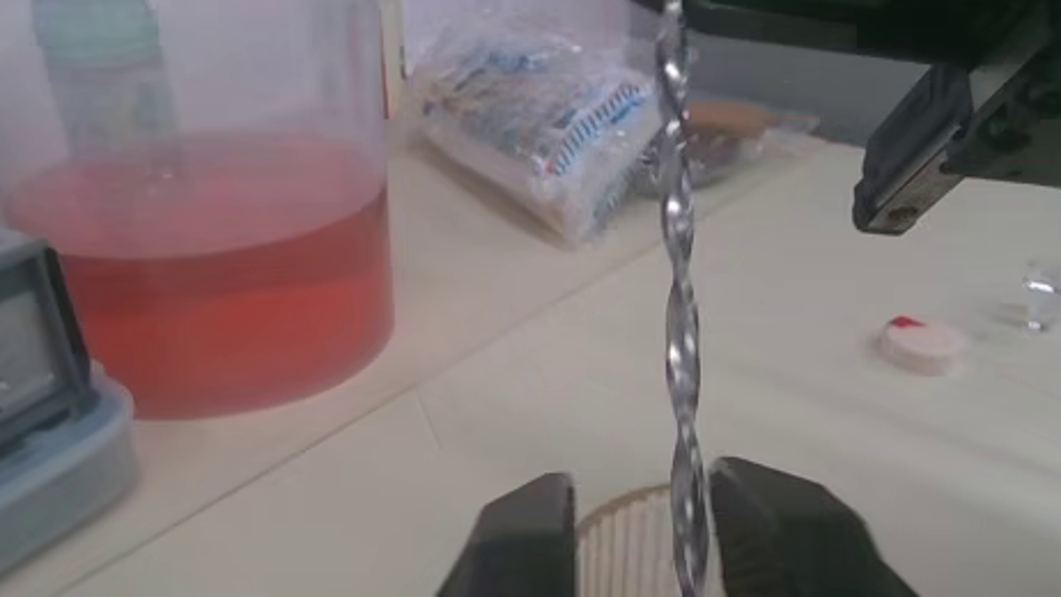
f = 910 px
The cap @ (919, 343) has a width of 3.7 cm.
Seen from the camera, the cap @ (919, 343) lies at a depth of 41.5 cm.
